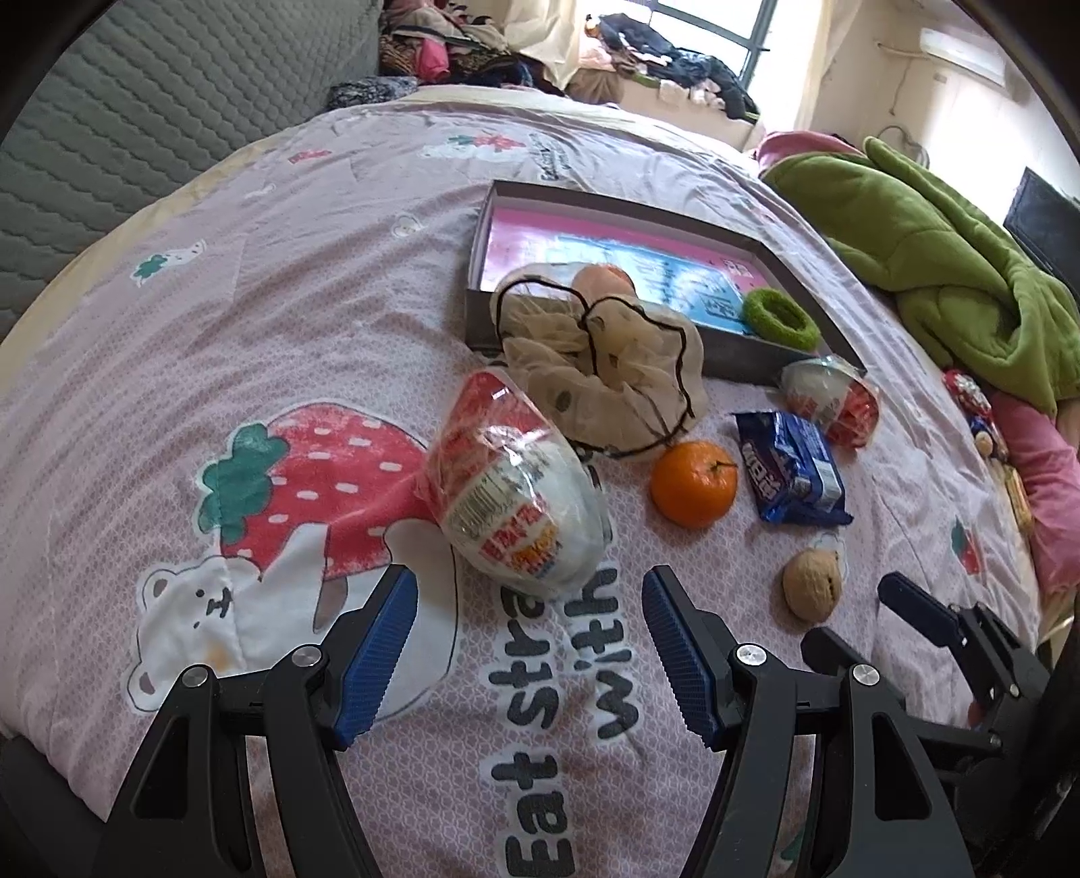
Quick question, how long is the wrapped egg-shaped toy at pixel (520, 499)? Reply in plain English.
Probably 6.8 centimetres.
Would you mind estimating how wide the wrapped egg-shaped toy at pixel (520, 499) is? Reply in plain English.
Looks like 4.7 centimetres.
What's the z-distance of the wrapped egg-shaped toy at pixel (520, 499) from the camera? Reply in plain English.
11.7 centimetres or so.
